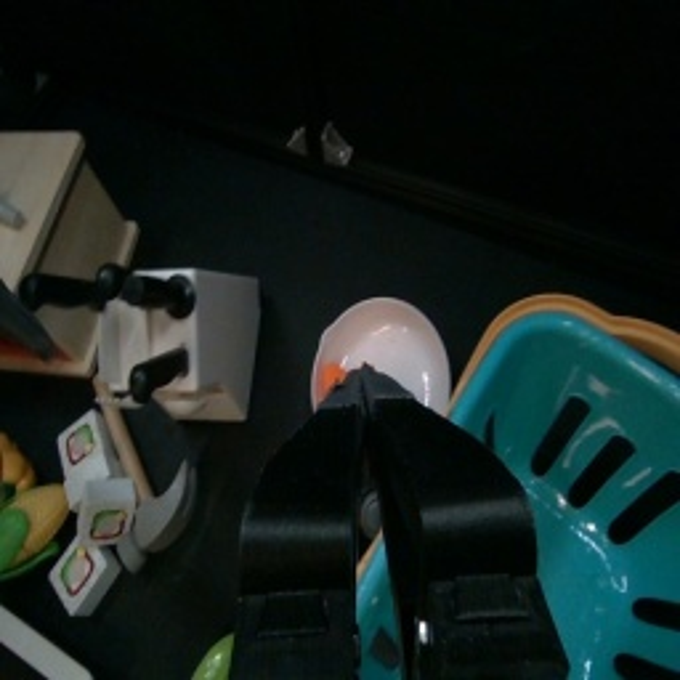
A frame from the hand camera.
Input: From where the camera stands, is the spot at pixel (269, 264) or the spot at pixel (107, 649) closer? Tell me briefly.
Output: Should be the spot at pixel (107, 649).
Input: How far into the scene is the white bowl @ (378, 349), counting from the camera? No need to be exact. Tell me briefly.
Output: 39 centimetres from the camera.
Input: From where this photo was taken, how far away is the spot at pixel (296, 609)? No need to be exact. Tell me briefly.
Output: Looks like 7 centimetres.
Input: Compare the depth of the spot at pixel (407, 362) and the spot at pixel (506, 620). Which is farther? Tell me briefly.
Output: The spot at pixel (407, 362) is further away.
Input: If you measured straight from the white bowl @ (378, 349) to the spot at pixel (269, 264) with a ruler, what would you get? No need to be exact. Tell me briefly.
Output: Roughly 15 centimetres.
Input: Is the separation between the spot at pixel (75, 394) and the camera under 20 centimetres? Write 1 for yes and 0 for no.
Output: 0
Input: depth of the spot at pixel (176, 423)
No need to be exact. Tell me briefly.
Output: Roughly 40 centimetres from the viewpoint.
